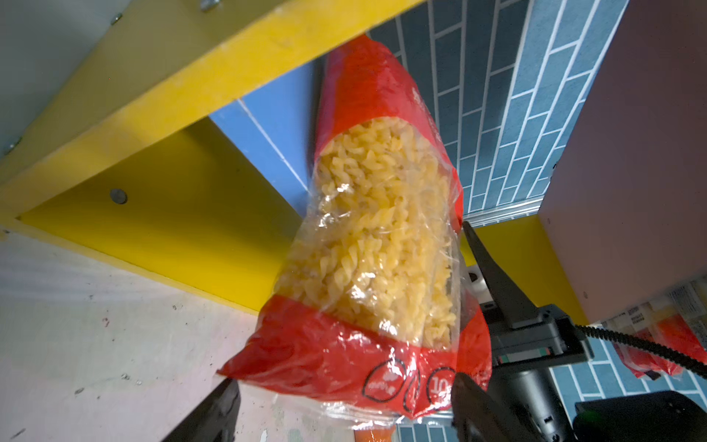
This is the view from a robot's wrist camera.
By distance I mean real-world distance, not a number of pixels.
distance from the point at (511, 149) to the point at (186, 193) is roughly 0.636 metres
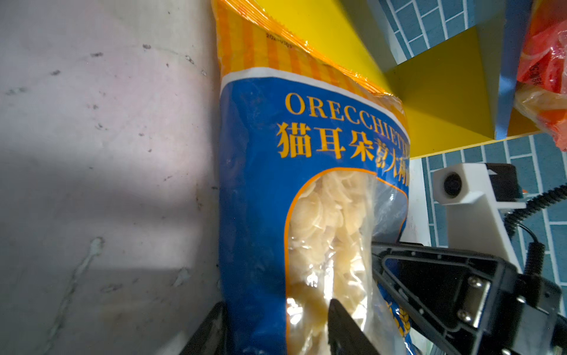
distance from the point at (133, 171) to the point at (107, 182) is roughly 0.010 metres
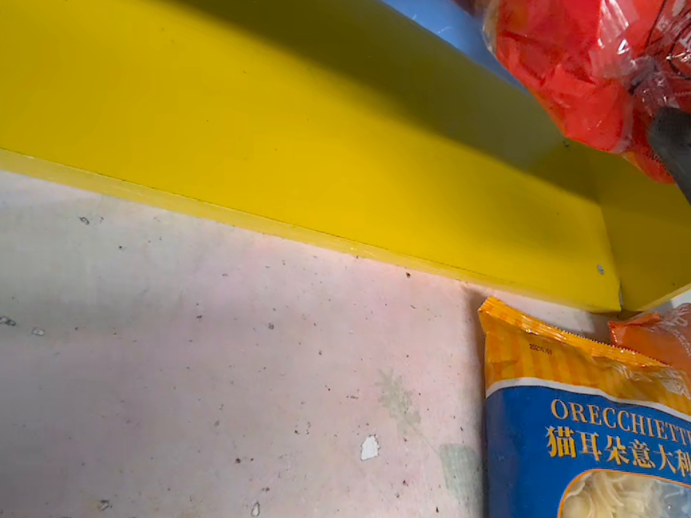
distance from the point at (197, 115) to the point at (70, 438) is roughly 0.147 metres
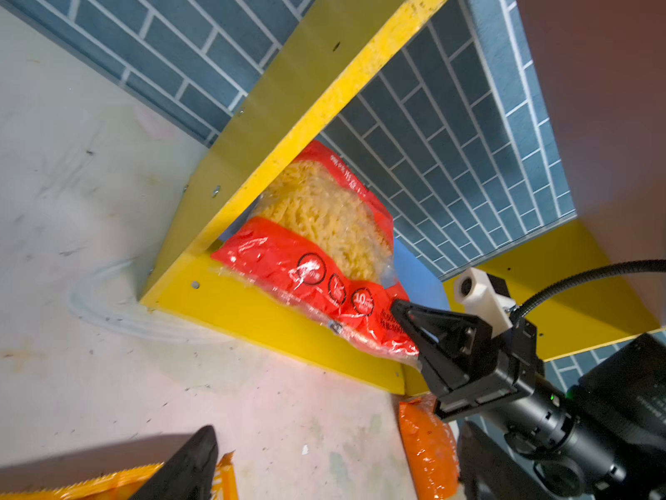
distance from the point at (43, 150) to the point at (244, 56) is roughly 0.255 metres
